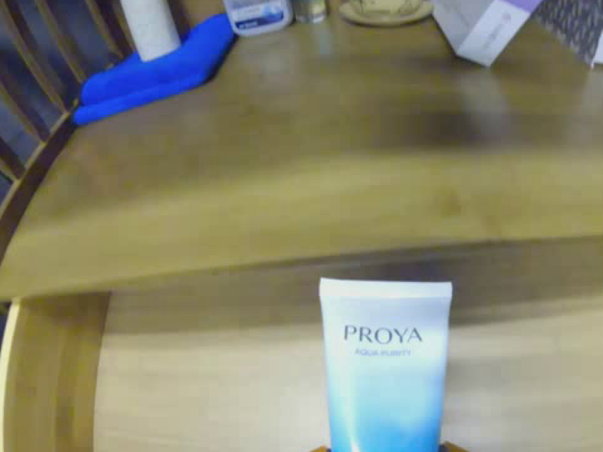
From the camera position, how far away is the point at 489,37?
0.802ft

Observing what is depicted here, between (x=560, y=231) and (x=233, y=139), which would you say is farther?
(x=233, y=139)

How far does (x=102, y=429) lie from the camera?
256 mm

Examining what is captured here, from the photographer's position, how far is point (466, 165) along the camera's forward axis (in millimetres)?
200

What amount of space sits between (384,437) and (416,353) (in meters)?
0.03

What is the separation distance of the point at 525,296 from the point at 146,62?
418 millimetres

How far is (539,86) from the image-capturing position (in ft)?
0.79

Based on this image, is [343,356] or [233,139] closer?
[343,356]

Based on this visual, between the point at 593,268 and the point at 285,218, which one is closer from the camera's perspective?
the point at 285,218

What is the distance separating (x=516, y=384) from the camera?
0.692 ft

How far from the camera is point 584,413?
183 mm

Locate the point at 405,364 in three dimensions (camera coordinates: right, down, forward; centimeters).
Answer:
(2.9, 4.4, 10.5)

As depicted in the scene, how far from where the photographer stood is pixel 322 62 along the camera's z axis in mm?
309

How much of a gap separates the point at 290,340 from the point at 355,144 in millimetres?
155

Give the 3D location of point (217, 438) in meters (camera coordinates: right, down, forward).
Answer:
(-0.065, 0.158, 0.234)

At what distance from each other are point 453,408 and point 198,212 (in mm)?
203

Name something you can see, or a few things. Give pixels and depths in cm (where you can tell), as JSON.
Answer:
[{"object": "saucer", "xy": [388, 19], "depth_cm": 32.4}, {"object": "blue-and-white tube", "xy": [384, 424], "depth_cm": 10.2}, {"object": "drawer", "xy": [53, 412]}, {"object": "countertop", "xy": [380, 173], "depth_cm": 20.7}]

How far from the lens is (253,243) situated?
196 millimetres
